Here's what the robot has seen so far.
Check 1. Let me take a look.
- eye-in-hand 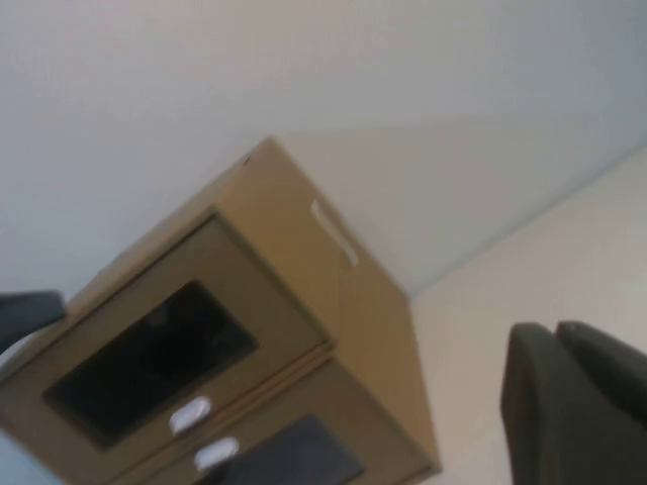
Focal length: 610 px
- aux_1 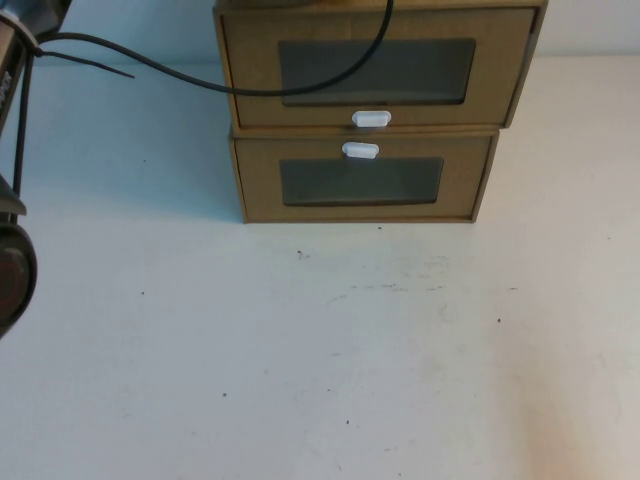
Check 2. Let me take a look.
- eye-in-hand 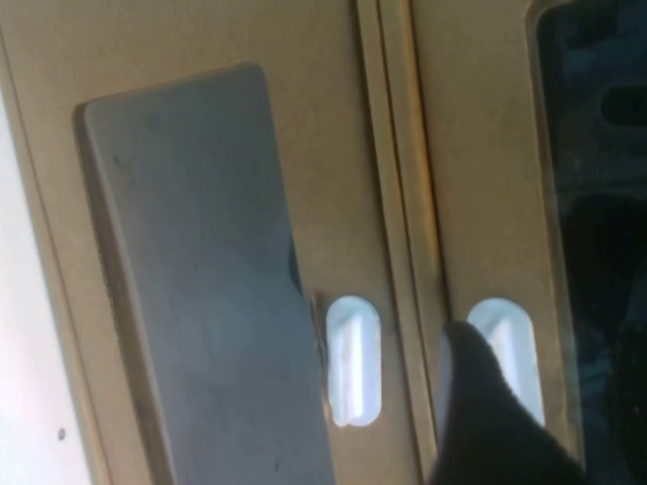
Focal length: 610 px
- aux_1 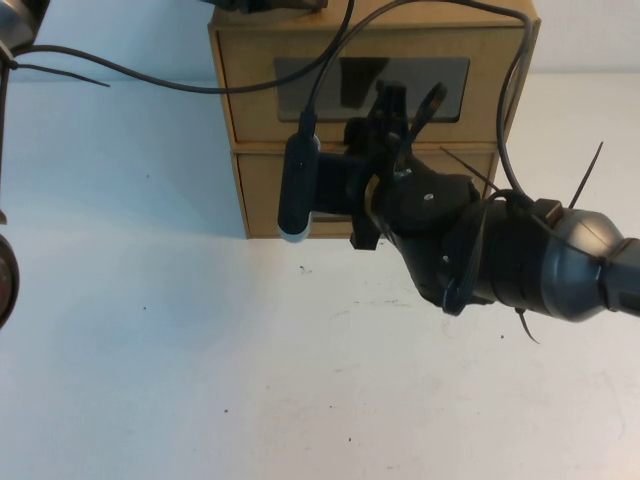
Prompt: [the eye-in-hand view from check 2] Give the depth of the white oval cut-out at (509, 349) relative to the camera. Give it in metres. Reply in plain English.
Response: The depth is 0.154 metres.

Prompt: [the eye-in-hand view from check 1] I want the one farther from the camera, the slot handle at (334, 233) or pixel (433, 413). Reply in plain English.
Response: I'd go with the slot handle at (334, 233).

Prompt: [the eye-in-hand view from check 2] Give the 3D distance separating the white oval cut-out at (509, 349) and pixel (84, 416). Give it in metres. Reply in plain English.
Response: Best guess: 0.162 metres.

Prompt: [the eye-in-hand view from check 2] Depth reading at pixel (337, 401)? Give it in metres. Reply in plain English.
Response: About 0.174 metres from the camera.

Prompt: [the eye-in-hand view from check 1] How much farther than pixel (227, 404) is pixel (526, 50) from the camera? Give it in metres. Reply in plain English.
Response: by 0.179 metres

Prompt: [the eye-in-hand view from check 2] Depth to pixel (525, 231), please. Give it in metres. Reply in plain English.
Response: Its depth is about 0.149 metres.

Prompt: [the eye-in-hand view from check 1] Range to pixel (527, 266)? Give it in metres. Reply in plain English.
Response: 0.662 metres from the camera.

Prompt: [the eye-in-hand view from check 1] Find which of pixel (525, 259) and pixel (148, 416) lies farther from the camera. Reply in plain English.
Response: Looks like pixel (525, 259).

